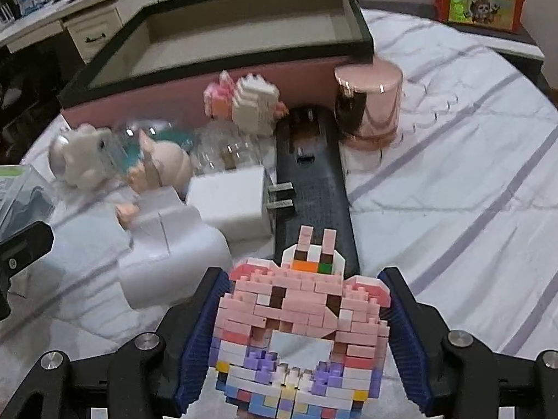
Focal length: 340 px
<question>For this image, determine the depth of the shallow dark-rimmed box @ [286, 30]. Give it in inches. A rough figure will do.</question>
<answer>15 in</answer>
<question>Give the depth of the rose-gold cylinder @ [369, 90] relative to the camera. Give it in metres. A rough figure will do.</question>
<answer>0.20 m</answer>
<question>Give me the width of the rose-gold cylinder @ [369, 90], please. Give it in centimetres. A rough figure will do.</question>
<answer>4 cm</answer>
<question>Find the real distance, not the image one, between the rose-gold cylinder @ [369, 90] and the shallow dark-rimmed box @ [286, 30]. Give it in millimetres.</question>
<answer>222 mm</answer>
